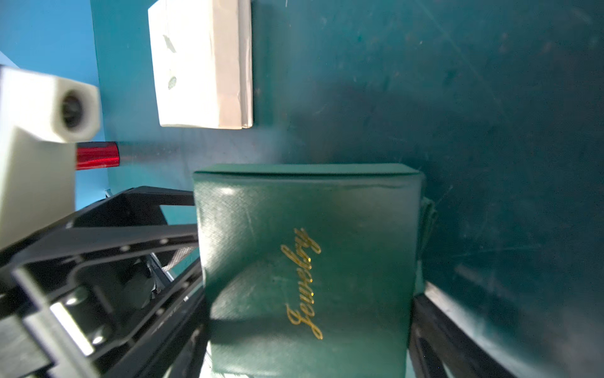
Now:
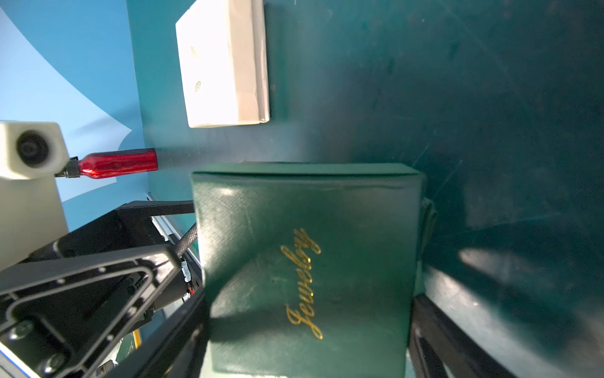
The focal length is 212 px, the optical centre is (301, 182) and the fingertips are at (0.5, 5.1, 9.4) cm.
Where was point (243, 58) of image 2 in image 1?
[226, 58]
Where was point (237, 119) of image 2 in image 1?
[217, 123]
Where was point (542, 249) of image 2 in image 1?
[523, 278]
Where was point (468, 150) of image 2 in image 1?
[458, 177]
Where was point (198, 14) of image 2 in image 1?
[177, 3]
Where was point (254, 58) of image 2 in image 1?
[239, 58]
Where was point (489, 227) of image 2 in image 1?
[475, 253]
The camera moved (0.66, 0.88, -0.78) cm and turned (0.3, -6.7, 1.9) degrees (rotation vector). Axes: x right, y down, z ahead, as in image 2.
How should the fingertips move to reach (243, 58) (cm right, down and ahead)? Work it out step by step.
In image 1: (226, 58)
Lens distortion: small
With the camera's turn undone = (226, 58) rotated by (-0.3, 6.7, -1.9) degrees = (249, 66)
Parallax in y = 66 - 58 = 8 px, too small to triangulate
Estimated depth ≈ 15.2 cm
Right of the camera ≈ -4.2 cm
Down from the camera ≈ -8.2 cm
From the fingertips = (right, down, depth) - fingertips = (-4.2, -8.2, 15.2) - (0.5, 5.1, 9.4) = (-4.7, -13.3, 5.8) cm
Between the fingers? no
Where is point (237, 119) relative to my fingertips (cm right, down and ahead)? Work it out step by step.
In image 1: (217, 123)
Lens distortion: small
With the camera's turn undone = (217, 123) rotated by (-0.3, 6.7, -1.9) degrees = (243, 129)
Parallax in y = 129 - 119 = 10 px
Pixels from centre = 129 - 182 = -53 px
Depth = (focal length × move down - pixels from centre × move ahead) / parallax = (212 × 0.88 - (-53) × (-0.78)) / 10 = (186.56 - 41.34) / 10 = 145.22 / 10 = 14.5 cm
Right of the camera ≈ -4.4 cm
Down from the camera ≈ -4.0 cm
From the fingertips = (right, down, depth) - fingertips = (-4.4, -4.0, 14.5) - (0.5, 5.1, 9.4) = (-4.9, -9.1, 5.1) cm
Between the fingers? no
